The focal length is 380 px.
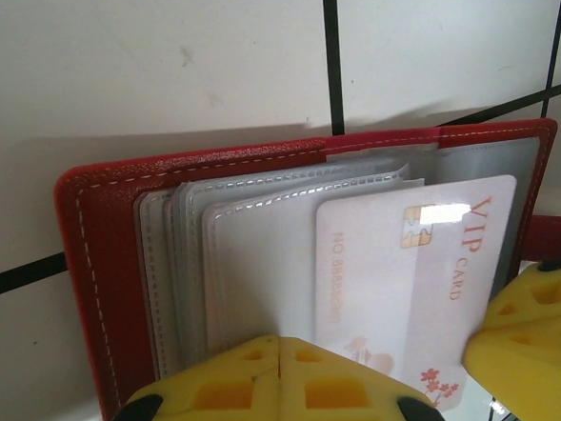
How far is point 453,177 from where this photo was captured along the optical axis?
0.362 feet

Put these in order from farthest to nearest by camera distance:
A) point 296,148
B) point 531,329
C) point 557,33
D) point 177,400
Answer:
point 557,33
point 531,329
point 296,148
point 177,400

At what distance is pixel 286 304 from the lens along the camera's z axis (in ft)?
0.284

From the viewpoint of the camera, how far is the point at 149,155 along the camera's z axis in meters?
0.074

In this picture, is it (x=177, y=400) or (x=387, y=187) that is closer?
(x=177, y=400)

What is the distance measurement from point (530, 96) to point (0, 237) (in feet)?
0.540

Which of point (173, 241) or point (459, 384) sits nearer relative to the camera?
point (173, 241)

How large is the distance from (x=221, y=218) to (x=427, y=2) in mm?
79

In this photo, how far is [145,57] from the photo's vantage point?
69mm

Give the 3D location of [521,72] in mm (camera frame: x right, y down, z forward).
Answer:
(83, -47, 131)

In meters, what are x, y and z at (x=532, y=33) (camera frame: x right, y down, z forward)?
(0.084, -0.059, 0.127)

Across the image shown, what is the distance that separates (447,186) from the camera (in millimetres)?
91

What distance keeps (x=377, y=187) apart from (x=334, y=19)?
0.040 metres

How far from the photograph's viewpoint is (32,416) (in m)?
0.077

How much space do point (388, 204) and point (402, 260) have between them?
0.017 metres

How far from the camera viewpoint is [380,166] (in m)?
0.094

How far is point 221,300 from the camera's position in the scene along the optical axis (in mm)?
80

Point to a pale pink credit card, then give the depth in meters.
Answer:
(416,273), 0.097 meters
